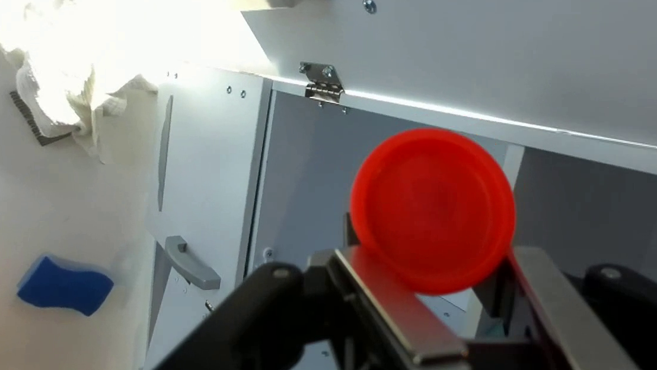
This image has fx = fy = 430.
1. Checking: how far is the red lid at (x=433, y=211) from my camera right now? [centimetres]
Maybe 12.9 cm.
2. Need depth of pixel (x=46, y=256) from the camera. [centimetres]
It's about 66.4 cm away.
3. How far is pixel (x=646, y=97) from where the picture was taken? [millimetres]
I'd say 165 mm.
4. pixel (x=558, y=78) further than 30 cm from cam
No.
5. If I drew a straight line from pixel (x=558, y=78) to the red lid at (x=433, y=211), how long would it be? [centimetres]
Around 10.6 cm, point to point.
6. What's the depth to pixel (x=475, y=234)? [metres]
0.125 m from the camera.
